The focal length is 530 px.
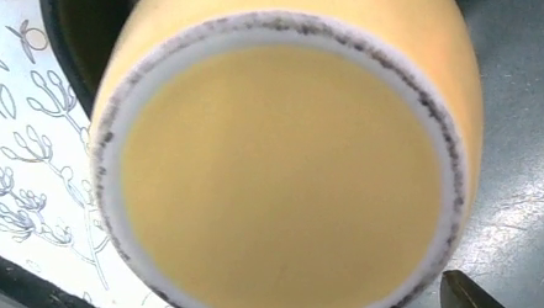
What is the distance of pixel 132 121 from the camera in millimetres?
77

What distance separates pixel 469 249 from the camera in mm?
197

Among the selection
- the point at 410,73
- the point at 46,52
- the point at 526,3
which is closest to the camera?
the point at 410,73

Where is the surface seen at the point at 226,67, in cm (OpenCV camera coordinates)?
(-0.5, -1.1, 7.3)

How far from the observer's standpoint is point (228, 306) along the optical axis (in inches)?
3.47

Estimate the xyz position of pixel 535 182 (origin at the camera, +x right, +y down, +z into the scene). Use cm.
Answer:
(9.6, 1.0, 18.0)

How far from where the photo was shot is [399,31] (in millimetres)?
72

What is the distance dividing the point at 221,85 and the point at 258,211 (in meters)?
0.019

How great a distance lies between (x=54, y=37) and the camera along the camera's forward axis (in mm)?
159

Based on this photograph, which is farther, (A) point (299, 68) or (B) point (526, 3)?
(B) point (526, 3)

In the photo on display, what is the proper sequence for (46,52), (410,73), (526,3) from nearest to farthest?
(410,73) < (526,3) < (46,52)

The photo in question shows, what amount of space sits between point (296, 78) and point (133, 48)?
23 mm

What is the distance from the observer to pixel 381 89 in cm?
7.0

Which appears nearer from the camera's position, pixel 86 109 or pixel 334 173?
pixel 334 173

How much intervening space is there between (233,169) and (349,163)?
16 mm

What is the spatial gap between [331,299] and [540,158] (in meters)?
0.128

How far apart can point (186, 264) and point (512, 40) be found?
13.0cm

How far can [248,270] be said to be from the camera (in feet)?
0.276

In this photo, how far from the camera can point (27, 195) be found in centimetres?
21.5

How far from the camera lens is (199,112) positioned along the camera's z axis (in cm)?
7.6

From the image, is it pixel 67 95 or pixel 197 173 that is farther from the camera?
pixel 67 95

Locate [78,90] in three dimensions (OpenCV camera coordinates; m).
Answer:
(-0.053, -0.017, 0.165)

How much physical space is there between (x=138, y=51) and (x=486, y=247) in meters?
0.164
